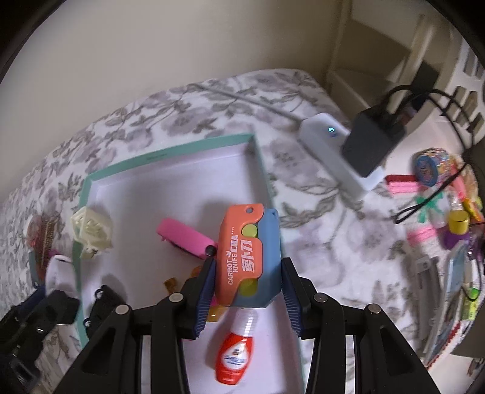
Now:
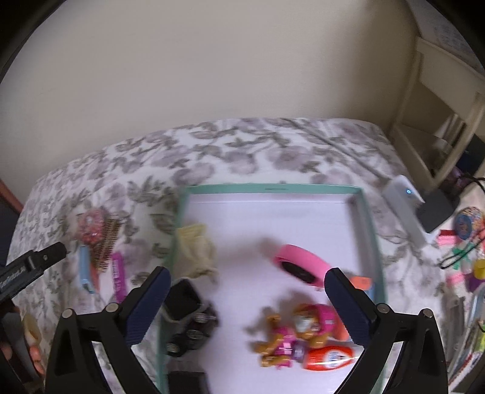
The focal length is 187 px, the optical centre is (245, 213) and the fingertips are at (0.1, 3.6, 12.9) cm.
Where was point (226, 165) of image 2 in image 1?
[126, 145]
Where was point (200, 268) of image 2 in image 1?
[87, 248]
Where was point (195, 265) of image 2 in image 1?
[84, 246]
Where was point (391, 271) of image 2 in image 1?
[310, 230]
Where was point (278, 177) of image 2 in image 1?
[169, 144]
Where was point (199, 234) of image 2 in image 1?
[82, 217]
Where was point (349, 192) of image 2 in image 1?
[242, 141]
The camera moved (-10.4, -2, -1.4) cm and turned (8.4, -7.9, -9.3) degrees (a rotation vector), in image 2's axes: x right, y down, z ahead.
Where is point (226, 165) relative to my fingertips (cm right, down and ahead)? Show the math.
In image 1: (126, 145)
Lens distortion: too large to triangulate
Estimated depth ~ 28.6 cm
Right of the camera ~ -3.0 cm
Down from the camera ~ -7.7 cm
Offset = (right, down, depth) - fingertips = (-3.0, -7.7, 28.6) - (0.1, 3.6, 12.9) = (-3.1, -11.3, 15.7) cm
Between the fingers? no
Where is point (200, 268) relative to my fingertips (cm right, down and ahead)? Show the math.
In image 1: (87, 248)
Lens distortion: too large to triangulate
Estimated depth ~ 17.0 cm
Right of the camera ~ -4.3 cm
Down from the camera ~ 5.3 cm
Offset = (right, down, depth) - fingertips = (-4.3, 5.3, 17.0) - (0.1, 3.6, 12.9) = (-4.4, 1.7, 4.1) cm
Between the fingers? no
